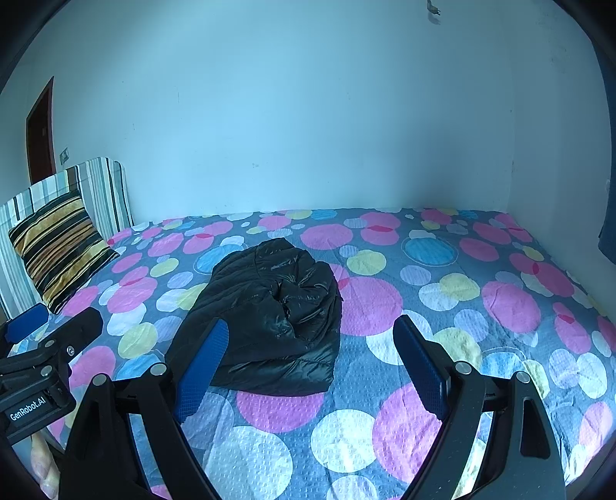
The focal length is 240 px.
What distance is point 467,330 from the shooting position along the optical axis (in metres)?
0.342

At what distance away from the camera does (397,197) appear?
0.855 metres

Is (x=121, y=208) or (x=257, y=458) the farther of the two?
(x=121, y=208)

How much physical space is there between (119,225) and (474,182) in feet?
5.489

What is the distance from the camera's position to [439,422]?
21.4cm

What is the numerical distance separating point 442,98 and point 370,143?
35.8 cm

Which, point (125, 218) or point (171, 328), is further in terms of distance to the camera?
point (125, 218)

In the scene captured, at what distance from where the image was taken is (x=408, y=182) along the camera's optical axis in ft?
2.687

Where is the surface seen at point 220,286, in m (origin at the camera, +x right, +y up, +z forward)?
(-0.144, -0.045, 0.354)

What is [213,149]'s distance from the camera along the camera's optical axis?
82.5cm

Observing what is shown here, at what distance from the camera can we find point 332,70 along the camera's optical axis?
641 mm

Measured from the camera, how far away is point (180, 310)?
454mm

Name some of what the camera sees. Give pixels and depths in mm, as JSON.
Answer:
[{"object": "bed", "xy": [500, 307], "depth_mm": 366}]

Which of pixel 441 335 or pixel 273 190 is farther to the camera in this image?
pixel 273 190

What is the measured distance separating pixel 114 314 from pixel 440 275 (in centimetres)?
79.9

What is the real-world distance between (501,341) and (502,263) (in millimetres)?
304

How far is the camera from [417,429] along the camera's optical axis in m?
0.215

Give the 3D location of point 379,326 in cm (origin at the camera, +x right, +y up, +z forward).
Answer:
(11.7, -11.9, 39.2)
